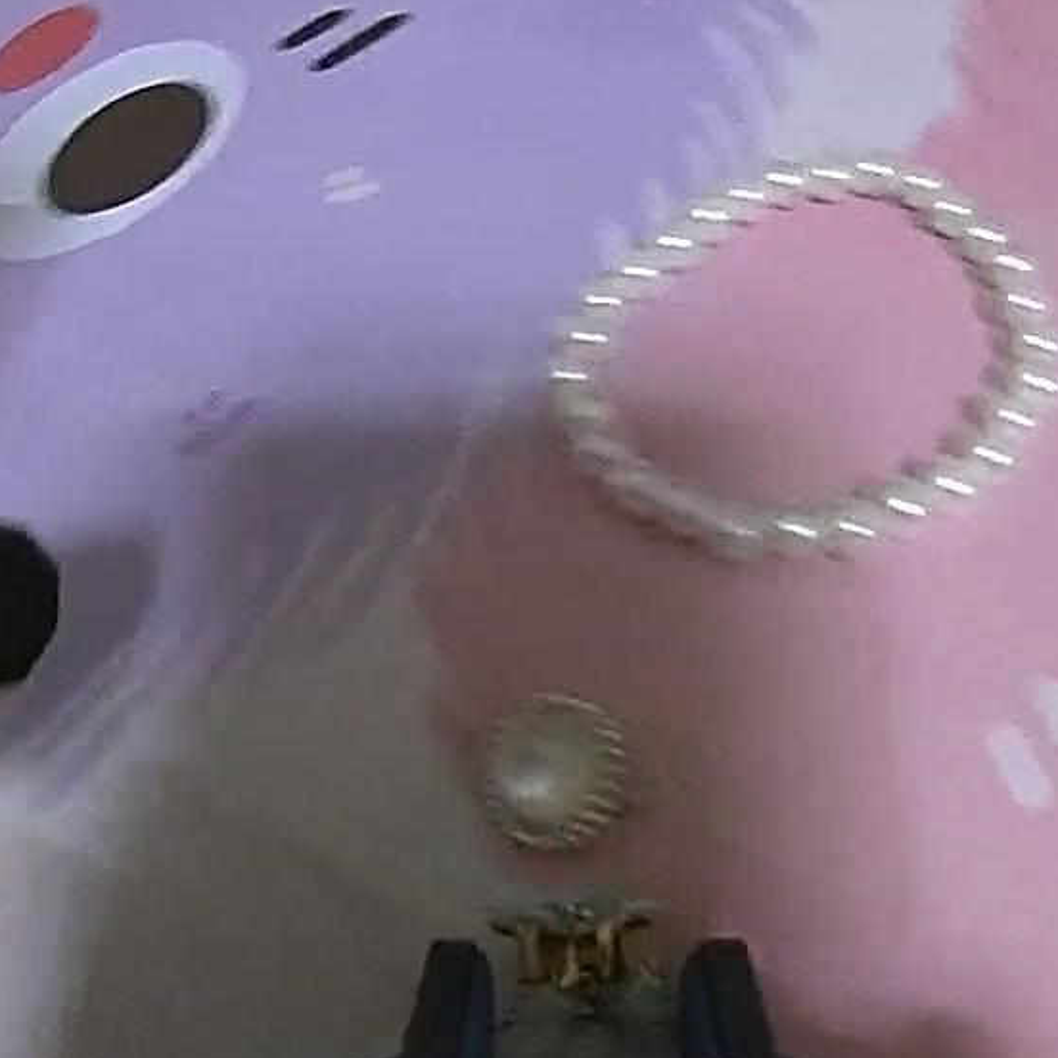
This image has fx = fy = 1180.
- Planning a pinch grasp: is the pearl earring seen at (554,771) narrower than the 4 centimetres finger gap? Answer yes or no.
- yes
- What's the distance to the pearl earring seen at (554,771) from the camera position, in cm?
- 14.1 centimetres
